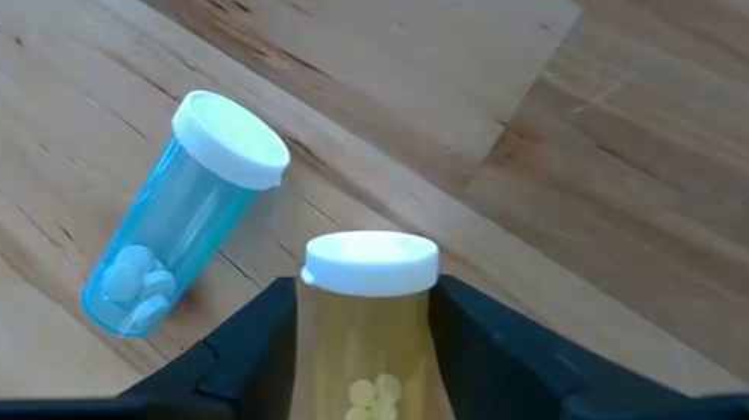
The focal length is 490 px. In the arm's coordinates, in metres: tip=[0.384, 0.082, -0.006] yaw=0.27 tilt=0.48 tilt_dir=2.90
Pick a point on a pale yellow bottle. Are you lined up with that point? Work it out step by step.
Pale yellow bottle: at (369, 276)
Where the gripper would land: (374, 293)
Offset right in the image: about 0.004 m
Offset up in the image: about 0.007 m
Image right, in the arm's axes = (cos(yaw), sin(yaw)) = (cos(0.27), sin(0.27)) = (0.964, 0.267)
Image up, in the arm's axes = (-sin(yaw), cos(yaw)) = (-0.267, 0.964)
Move = offset right * image right + offset up * image up = 0.004 * (0.964, 0.267) + 0.007 * (-0.267, 0.964) = (0.002, 0.008) m
Goal = tip + move = (0.384, 0.082) + (0.002, 0.008) = (0.386, 0.090) m
Distance to move = sqrt(0.002^2 + 0.008^2) = 0.008 m
Lined up (within 0.02 m)? 0.008 < 0.02, so yes
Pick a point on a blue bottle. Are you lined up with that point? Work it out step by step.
Blue bottle: at (223, 159)
Where the gripper would land: (374, 293)
Offset right in the image: about -0.028 m
Offset up in the image: about 0.030 m
Image right, in the arm's axes = (cos(yaw), sin(yaw)) = (cos(0.27), sin(0.27)) = (0.964, 0.267)
Image up, in the arm's axes = (-sin(yaw), cos(yaw)) = (-0.267, 0.964)
Move = offset right * image right + offset up * image up = -0.028 * (0.964, 0.267) + 0.030 * (-0.267, 0.964) = (-0.035, 0.021) m
Goal = tip + move = (0.384, 0.082) + (-0.035, 0.021) = (0.349, 0.103) m
Distance to move = sqrt((-0.035)^2 + 0.021^2) = 0.041 m
Lined up (within 0.02 m)? 0.041 >= 0.02, so no
